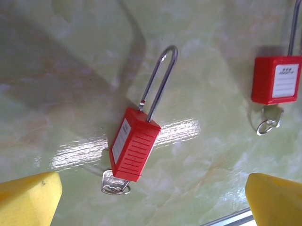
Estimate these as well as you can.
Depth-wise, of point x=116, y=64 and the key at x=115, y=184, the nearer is point x=116, y=64.
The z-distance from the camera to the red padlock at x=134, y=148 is 13 centimetres.
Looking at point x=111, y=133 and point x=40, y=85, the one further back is point x=111, y=133.
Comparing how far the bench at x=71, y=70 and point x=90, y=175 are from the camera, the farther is point x=90, y=175.
